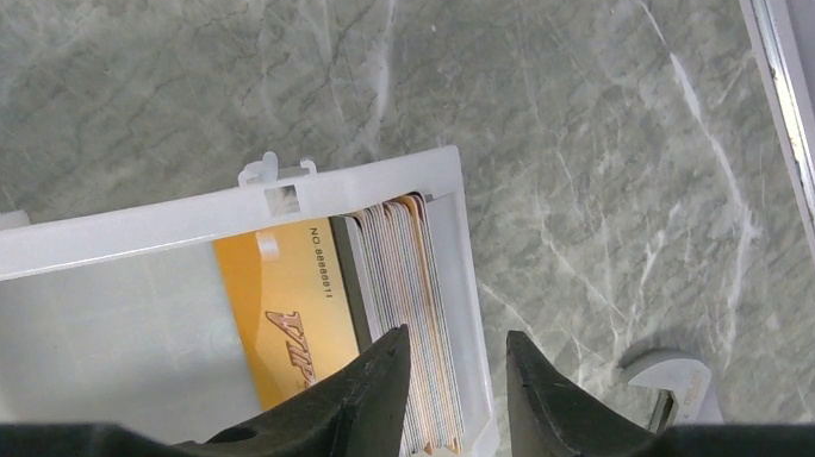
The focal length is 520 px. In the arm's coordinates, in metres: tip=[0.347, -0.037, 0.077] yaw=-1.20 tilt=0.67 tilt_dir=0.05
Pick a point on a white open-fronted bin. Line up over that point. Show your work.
White open-fronted bin: at (99, 333)
Spot straight below the gripper: (444, 322)
Error right in the image ≈ -0.119 m
Error up in the image ≈ -0.012 m
Image right, in the arm's axes = (cos(yaw), sin(yaw)) = (cos(-1.20), sin(-1.20)) = (0.362, -0.932)
Image up, in the arm's axes = (-sin(yaw), cos(yaw)) = (0.932, 0.362)
Move = error right * image right + error up * image up = -0.119 * (0.362, -0.932) + (-0.012) * (0.932, 0.362) = (-0.054, 0.107) m
New position = tip + move = (0.347, -0.037) + (-0.054, 0.107) = (0.293, 0.070) m
Distance to move = sqrt((-0.054)^2 + 0.107^2) = 0.120 m
Lined up to begin with (within 0.02 m)? 0.120 >= 0.02, so no
